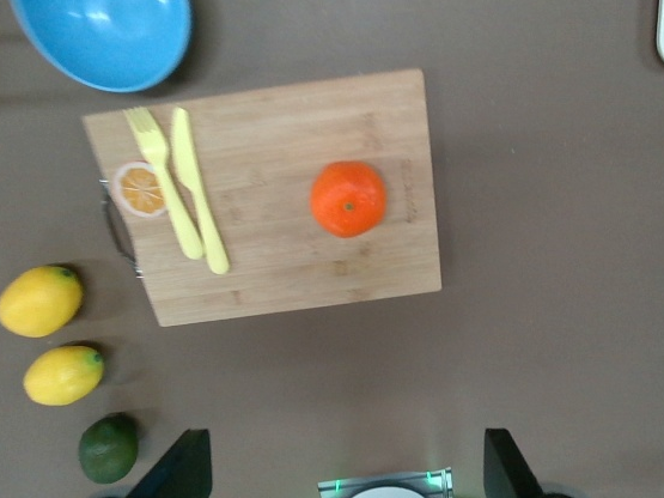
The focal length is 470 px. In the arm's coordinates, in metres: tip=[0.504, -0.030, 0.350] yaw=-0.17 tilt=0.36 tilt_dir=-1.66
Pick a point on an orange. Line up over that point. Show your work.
Orange: at (348, 199)
Spot straight below the gripper: (355, 194)
Error right in the image ≈ -0.007 m
Error up in the image ≈ -0.003 m
Image right, in the arm's axes = (cos(yaw), sin(yaw)) = (cos(-0.17), sin(-0.17)) = (0.986, -0.169)
Image up, in the arm's axes = (-sin(yaw), cos(yaw)) = (0.169, 0.986)
Move = error right · image right + error up · image up = -0.007 · (0.986, -0.169) + (-0.003) · (0.169, 0.986) = (-0.007, -0.002) m
Target = tip + move = (0.504, -0.030) + (-0.007, -0.002) = (0.497, -0.032) m
Distance to move = √((-0.007)² + (-0.002)²) = 0.007 m
Lined up before the move (within 0.02 m)? 0.007 < 0.02, so yes
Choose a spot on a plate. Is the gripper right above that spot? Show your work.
Plate: at (115, 30)
Spot straight below the gripper: (355, 194)
Error right in the image ≈ -0.209 m
Error up in the image ≈ 0.143 m
Image right, in the arm's axes = (cos(yaw), sin(yaw)) = (cos(-0.17), sin(-0.17)) = (0.986, -0.169)
Image up, in the arm's axes = (-sin(yaw), cos(yaw)) = (0.169, 0.986)
Move = error right · image right + error up · image up = -0.209 · (0.986, -0.169) + 0.143 · (0.169, 0.986) = (-0.182, 0.176) m
Target = tip + move = (0.504, -0.030) + (-0.182, 0.176) = (0.322, 0.146) m
Distance to move = √((-0.182)² + 0.176²) = 0.253 m
Lined up (within 0.02 m)? 0.253 ≥ 0.02, so no
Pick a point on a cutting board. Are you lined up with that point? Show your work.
Cutting board: at (263, 141)
Spot straight below the gripper: (355, 194)
Error right in the image ≈ -0.090 m
Error up in the image ≈ 0.040 m
Image right, in the arm's axes = (cos(yaw), sin(yaw)) = (cos(-0.17), sin(-0.17)) = (0.986, -0.169)
Image up, in the arm's axes = (-sin(yaw), cos(yaw)) = (0.169, 0.986)
Move = error right · image right + error up · image up = -0.090 · (0.986, -0.169) + 0.040 · (0.169, 0.986) = (-0.082, 0.055) m
Target = tip + move = (0.504, -0.030) + (-0.082, 0.055) = (0.422, 0.025) m
Distance to move = √((-0.082)² + 0.055²) = 0.099 m
Lined up (within 0.02 m)? 0.099 ≥ 0.02, so no
